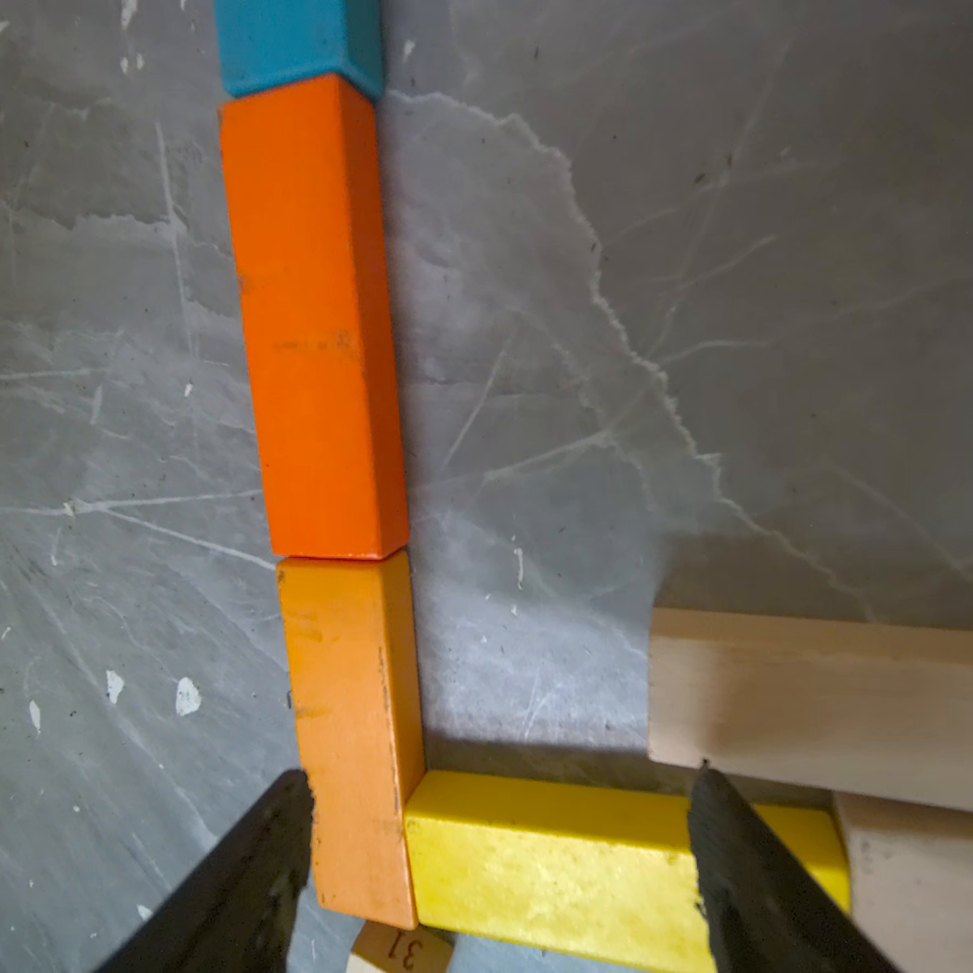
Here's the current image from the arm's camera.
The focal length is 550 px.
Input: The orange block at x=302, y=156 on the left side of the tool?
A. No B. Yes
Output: B. Yes
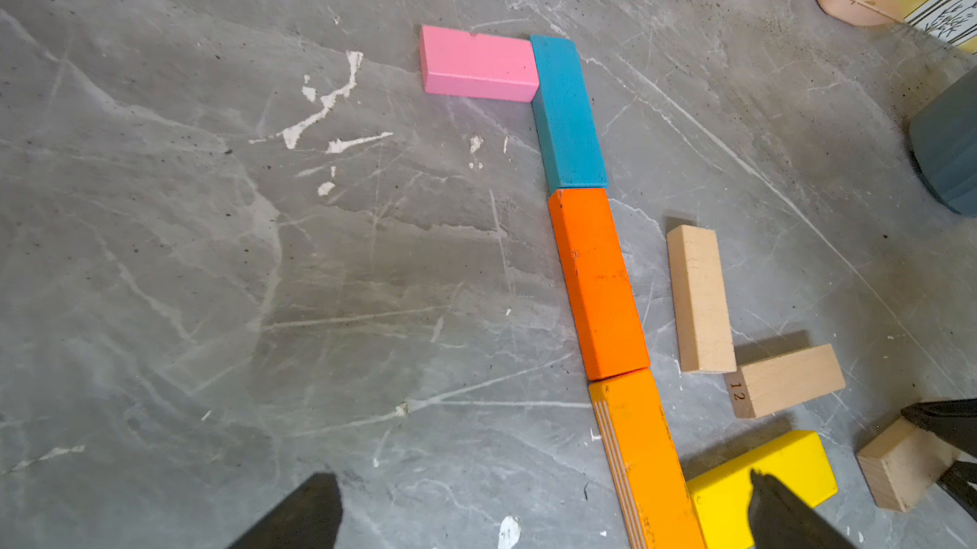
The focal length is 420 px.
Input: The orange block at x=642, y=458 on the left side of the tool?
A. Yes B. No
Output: B. No
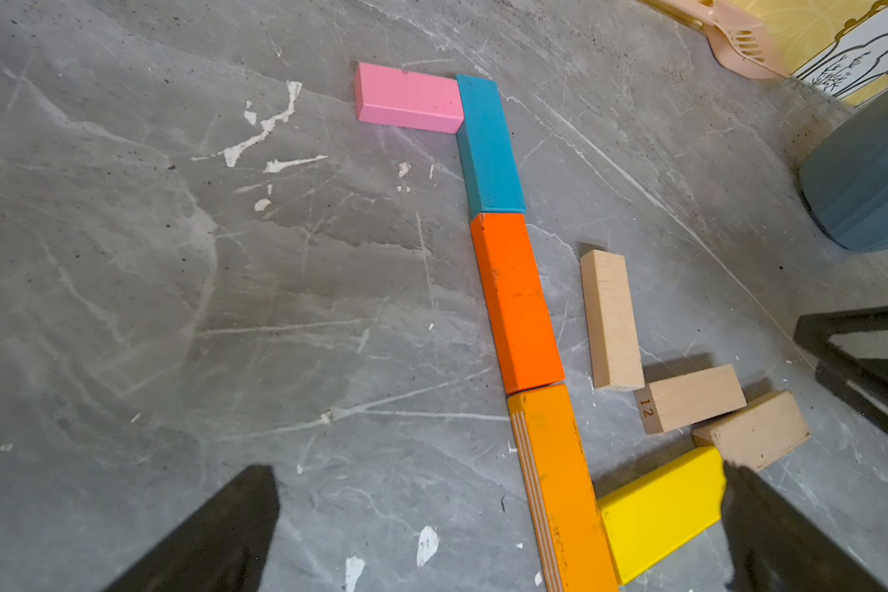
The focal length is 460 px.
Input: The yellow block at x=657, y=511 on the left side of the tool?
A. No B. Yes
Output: A. No
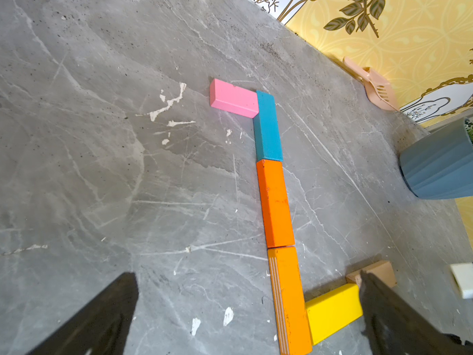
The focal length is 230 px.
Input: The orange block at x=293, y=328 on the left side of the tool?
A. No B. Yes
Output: A. No
